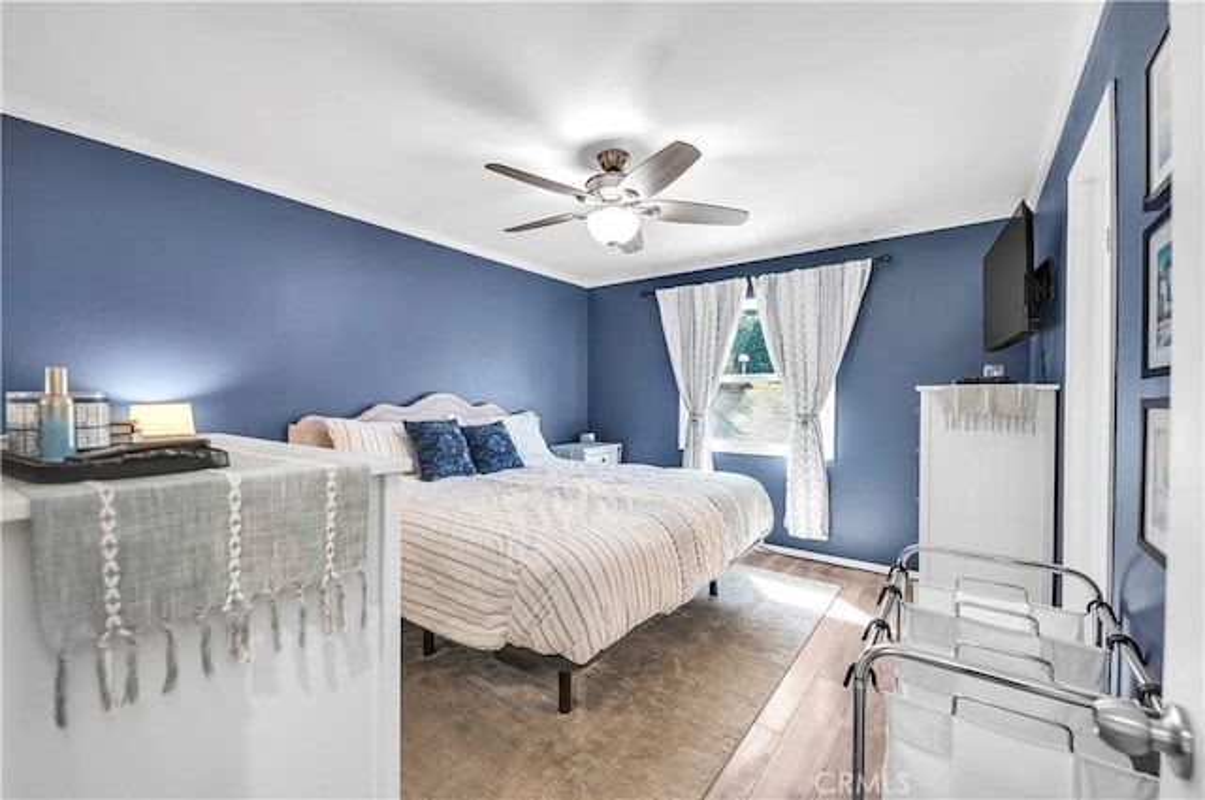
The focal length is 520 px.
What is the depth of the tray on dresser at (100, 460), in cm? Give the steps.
Edges: (0, 468), (228, 454)
Actual size: about 37.5 cm
Apparent size = sqrt((228 - 0)^2 + (468 - 454)^2) = 228 px
Distance = focal length * actual size / apparent size = 520 * 37.5 / 228 = 85.5 cm
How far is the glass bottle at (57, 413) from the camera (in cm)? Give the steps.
Edges: (58, 366), (57, 461)
Actual size: about 15.8 cm
Apparent size = sqrt((58 - 57)^2 + (461 - 366)^2) = 95 px
Distance = focal length * actual size / apparent size = 520 * 15.8 / 95 = 86.5 cm
